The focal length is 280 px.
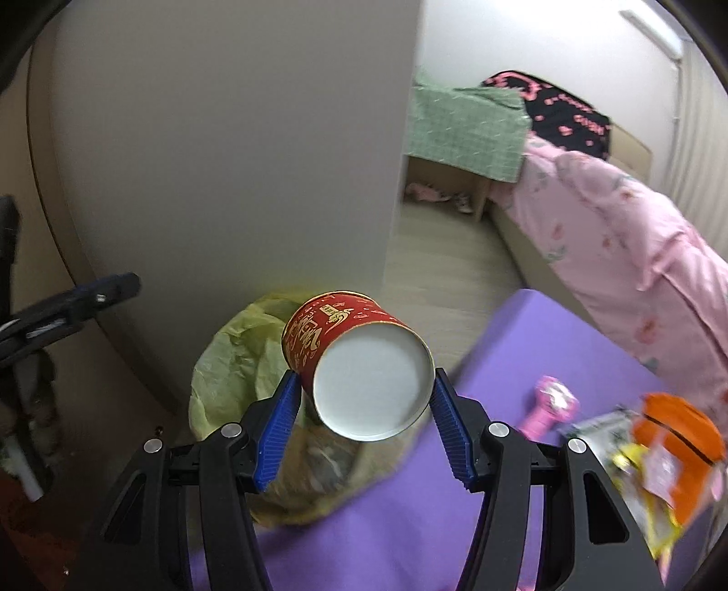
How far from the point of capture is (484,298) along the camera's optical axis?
3.763ft

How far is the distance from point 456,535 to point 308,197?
11.98 inches

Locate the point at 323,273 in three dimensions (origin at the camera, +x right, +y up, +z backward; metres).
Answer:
(-0.041, 0.034, -0.290)

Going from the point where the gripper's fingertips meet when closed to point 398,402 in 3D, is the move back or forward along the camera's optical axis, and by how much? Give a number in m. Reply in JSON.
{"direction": "back", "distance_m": 0.020}

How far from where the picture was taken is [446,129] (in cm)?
129.8

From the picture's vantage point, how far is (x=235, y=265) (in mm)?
292

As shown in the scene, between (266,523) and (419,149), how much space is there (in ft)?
5.483

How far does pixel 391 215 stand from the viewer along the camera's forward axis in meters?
0.238

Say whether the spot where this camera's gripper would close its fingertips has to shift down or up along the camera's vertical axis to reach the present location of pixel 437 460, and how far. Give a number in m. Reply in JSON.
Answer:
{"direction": "down", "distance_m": 0.089}

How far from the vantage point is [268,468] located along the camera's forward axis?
70 mm

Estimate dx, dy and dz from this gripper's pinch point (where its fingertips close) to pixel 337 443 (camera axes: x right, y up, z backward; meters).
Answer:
(-0.022, -0.075, -0.082)

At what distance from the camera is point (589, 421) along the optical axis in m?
0.187

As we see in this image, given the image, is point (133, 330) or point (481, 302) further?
point (481, 302)

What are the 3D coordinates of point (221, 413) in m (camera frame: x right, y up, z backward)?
(-0.138, -0.104, -0.236)

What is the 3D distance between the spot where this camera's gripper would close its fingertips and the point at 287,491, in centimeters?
12.7

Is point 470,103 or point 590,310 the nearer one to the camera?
point 590,310

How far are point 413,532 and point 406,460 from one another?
0.062 metres

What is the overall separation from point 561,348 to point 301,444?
32.0 cm

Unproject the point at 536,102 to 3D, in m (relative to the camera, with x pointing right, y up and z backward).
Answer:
(1.125, 1.326, -1.206)

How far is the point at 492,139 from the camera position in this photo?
1.241 meters

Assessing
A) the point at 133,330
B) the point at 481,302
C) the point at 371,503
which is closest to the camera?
the point at 371,503

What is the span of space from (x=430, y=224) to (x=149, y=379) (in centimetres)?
157.4

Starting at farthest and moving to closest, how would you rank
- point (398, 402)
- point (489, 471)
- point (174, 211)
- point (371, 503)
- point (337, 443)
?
point (174, 211)
point (337, 443)
point (371, 503)
point (398, 402)
point (489, 471)

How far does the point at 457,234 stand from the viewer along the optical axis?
5.064 feet

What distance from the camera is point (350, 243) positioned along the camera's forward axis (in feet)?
0.862

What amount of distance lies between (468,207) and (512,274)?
0.706 meters

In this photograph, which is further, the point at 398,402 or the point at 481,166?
the point at 481,166
